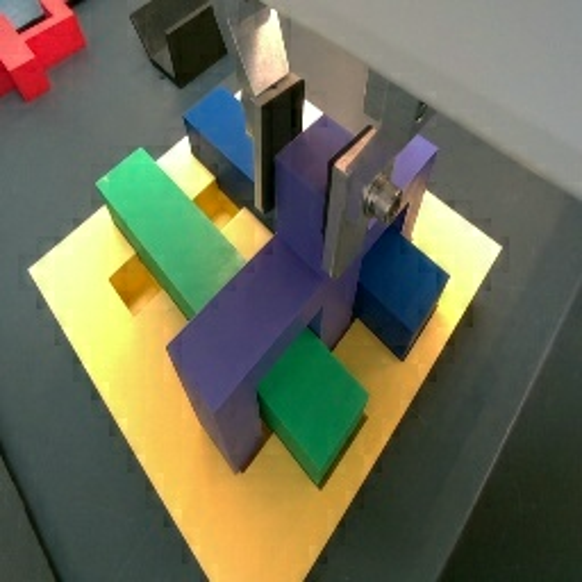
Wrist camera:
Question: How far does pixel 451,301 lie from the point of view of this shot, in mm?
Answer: 222 mm

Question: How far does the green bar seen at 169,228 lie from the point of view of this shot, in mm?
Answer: 219 mm

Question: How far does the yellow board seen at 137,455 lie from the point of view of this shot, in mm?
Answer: 191 mm

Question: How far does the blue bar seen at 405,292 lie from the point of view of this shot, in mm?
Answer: 195 mm

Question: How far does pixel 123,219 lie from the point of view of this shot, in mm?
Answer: 225 mm

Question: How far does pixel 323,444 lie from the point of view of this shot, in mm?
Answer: 163 mm

